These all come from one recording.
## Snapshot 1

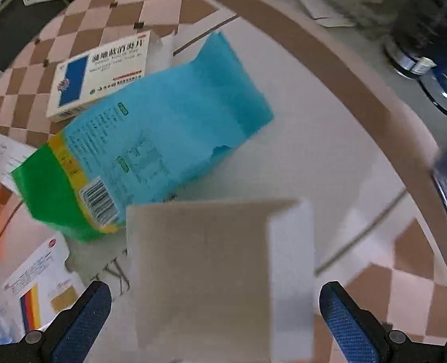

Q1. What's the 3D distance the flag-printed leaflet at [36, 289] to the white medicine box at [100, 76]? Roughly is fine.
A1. 214 mm

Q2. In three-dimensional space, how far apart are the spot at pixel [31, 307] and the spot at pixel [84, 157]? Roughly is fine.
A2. 181 mm

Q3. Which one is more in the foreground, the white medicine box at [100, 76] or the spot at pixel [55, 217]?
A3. The spot at pixel [55, 217]

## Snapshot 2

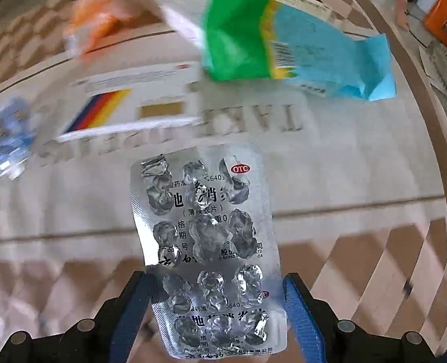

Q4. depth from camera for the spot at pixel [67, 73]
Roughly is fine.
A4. 250 mm

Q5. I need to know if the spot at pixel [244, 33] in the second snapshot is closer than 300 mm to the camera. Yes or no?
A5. Yes

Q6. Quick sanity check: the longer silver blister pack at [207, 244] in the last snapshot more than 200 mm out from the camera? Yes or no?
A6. No

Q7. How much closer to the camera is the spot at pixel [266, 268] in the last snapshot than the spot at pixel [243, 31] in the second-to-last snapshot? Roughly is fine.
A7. 91 mm

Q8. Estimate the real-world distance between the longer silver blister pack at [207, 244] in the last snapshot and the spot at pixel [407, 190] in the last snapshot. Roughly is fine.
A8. 226 mm

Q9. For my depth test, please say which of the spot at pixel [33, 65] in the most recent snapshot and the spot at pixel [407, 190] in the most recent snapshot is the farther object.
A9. The spot at pixel [33, 65] in the most recent snapshot

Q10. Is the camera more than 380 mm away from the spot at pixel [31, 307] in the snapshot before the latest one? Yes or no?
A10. No

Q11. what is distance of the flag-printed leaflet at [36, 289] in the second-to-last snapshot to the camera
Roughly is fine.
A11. 179 mm

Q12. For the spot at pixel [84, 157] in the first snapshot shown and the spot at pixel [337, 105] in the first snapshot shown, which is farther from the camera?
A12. The spot at pixel [337, 105] in the first snapshot shown

